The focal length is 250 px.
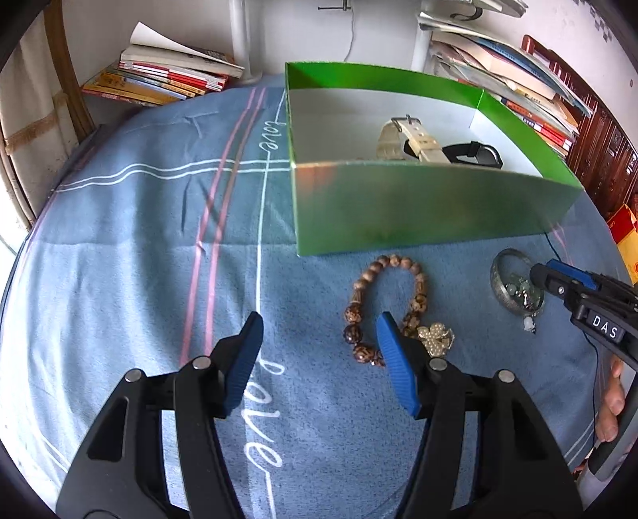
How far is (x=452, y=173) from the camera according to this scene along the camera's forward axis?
10.7 cm

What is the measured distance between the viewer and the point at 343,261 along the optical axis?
15.8 centimetres

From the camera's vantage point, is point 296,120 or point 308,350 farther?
point 296,120

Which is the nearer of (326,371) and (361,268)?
(326,371)

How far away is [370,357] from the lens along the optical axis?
0.399ft

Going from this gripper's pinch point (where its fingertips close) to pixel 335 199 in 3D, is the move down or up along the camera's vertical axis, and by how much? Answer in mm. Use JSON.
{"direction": "up", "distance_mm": 61}

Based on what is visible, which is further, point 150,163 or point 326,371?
point 150,163

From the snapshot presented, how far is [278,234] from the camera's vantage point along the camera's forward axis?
0.17m

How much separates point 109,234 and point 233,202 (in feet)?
0.42

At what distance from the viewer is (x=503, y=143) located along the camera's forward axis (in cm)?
22.7

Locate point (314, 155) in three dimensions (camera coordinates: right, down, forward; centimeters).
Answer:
(-0.4, -9.1, 21.4)

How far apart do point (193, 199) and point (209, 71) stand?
0.892ft

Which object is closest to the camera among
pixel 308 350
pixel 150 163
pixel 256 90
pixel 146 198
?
pixel 308 350

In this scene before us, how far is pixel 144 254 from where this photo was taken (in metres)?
0.15

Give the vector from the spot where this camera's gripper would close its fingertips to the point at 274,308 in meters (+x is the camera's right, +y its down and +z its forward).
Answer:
(-0.025, -0.003, 0.008)

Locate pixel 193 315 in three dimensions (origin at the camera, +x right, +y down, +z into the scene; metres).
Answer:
(-0.077, 0.038, 0.134)

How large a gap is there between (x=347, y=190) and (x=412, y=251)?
78 millimetres

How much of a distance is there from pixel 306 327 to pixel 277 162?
0.496ft

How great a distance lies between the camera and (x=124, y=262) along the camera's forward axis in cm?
14.9

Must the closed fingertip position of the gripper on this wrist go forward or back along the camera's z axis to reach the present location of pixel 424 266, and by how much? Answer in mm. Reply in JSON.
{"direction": "forward", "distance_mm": 27}

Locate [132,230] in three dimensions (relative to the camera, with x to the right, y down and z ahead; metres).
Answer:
(-0.157, -0.019, 0.163)

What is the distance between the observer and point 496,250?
0.17m

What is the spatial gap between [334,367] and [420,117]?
0.31m

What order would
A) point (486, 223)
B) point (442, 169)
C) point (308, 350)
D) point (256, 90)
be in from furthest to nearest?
point (256, 90) → point (486, 223) → point (308, 350) → point (442, 169)

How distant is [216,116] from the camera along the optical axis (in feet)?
0.90

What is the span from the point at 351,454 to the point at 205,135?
0.33 meters

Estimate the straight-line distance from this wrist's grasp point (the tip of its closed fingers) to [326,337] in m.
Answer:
0.01
